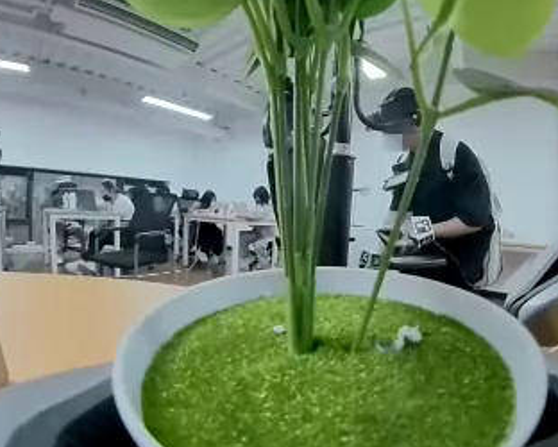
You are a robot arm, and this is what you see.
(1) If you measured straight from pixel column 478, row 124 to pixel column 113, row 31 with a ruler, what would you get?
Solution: ~4.44 m.
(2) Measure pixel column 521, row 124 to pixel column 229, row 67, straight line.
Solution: ~4.18 m.
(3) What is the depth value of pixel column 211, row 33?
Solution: ~3.00 m.
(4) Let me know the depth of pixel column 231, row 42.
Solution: ~3.19 m.
